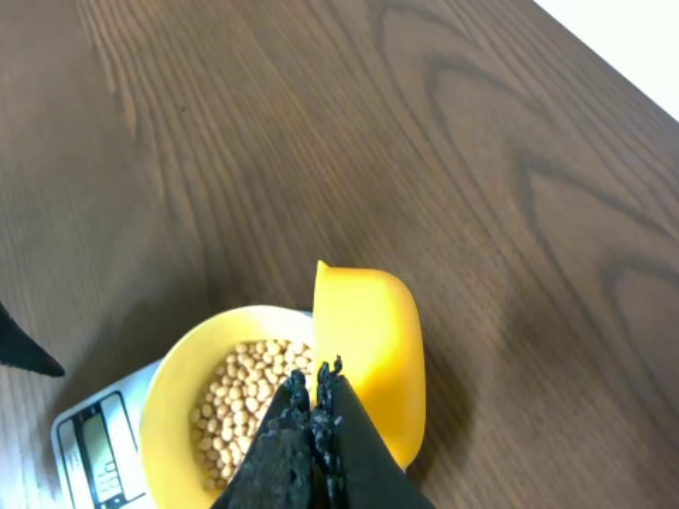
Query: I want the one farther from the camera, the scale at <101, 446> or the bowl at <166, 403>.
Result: The scale
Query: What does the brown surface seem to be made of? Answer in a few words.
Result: Wood, or a wood-look material
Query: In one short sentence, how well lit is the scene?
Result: The scene is lit well enough to see the objects clearly, with soft shadows on the surface.
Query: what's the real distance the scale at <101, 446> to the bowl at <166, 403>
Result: ~3.5 inches
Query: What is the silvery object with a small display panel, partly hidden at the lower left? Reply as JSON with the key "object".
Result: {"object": "digital scale"}
